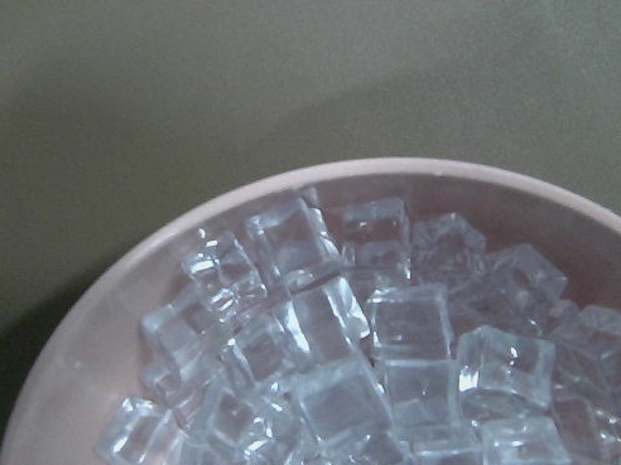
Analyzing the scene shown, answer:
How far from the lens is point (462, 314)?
0.193 meters

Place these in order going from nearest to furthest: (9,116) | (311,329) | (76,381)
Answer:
(76,381) < (311,329) < (9,116)

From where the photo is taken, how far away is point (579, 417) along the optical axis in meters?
0.191

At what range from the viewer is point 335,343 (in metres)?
0.188

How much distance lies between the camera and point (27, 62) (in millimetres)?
218

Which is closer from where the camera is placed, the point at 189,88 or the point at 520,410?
the point at 520,410

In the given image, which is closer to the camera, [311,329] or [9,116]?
[311,329]

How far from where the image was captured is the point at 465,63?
22.4 centimetres

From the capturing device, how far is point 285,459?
0.191 meters

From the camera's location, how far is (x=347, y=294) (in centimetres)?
19.0

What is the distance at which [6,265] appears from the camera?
232 millimetres

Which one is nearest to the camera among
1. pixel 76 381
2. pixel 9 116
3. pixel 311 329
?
pixel 76 381

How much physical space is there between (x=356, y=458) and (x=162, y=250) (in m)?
0.099

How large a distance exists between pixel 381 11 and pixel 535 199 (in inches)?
4.39

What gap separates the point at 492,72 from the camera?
0.739 feet

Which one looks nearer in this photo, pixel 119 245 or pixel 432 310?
pixel 432 310

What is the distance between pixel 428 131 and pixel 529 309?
78 millimetres

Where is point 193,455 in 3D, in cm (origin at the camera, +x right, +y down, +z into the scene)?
(-4.0, 7.6, 19.9)

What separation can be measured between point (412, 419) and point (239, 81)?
0.447ft

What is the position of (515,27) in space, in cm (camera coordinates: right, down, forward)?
(7.7, -7.8, 22.2)

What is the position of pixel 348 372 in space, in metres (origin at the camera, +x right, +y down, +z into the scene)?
(0.012, 0.045, 0.188)

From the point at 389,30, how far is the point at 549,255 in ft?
0.333
